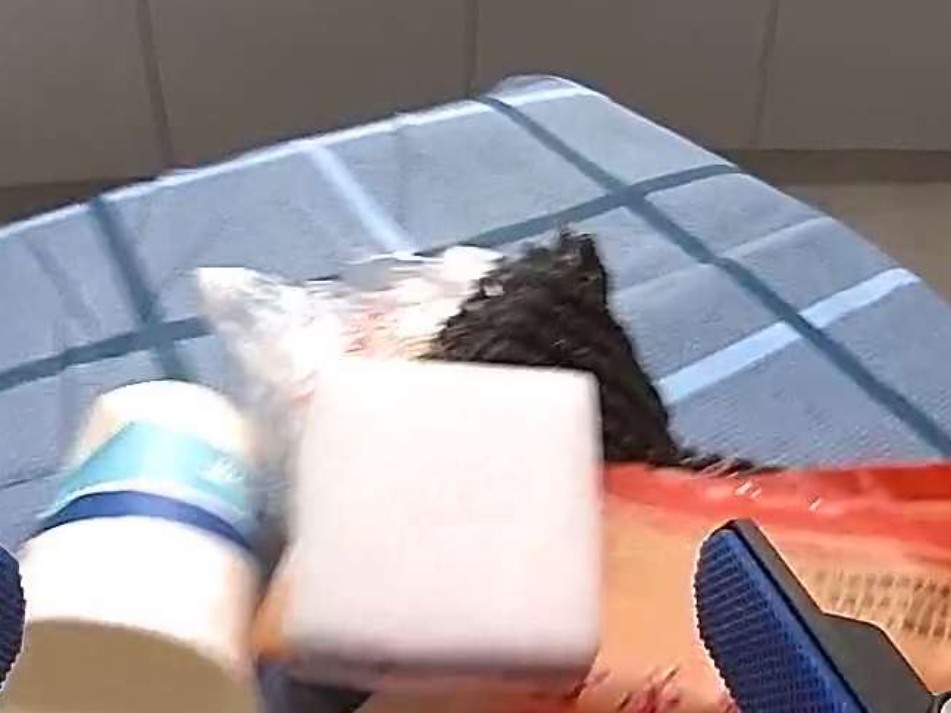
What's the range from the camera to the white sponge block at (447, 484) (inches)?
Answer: 6.2in
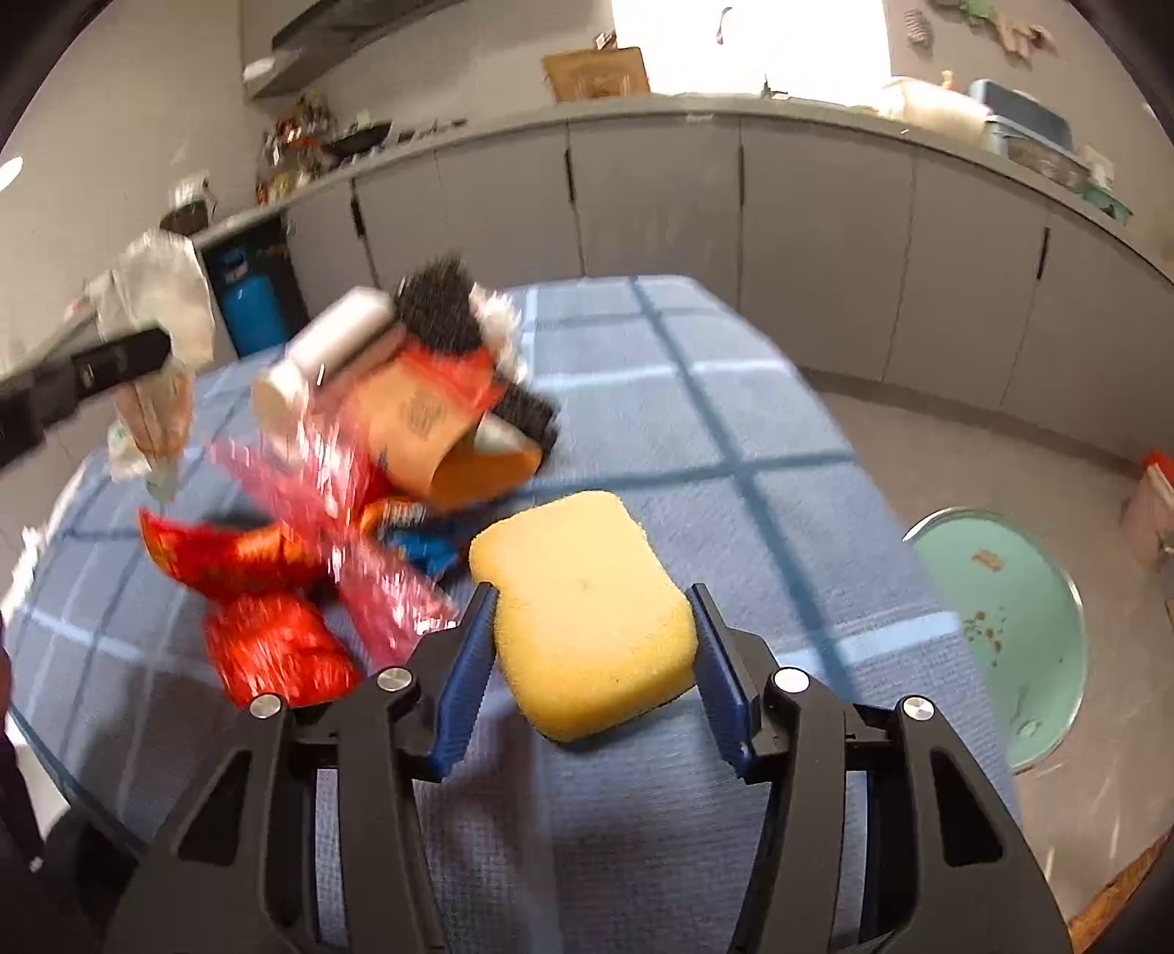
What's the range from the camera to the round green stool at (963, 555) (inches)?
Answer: 11.5in
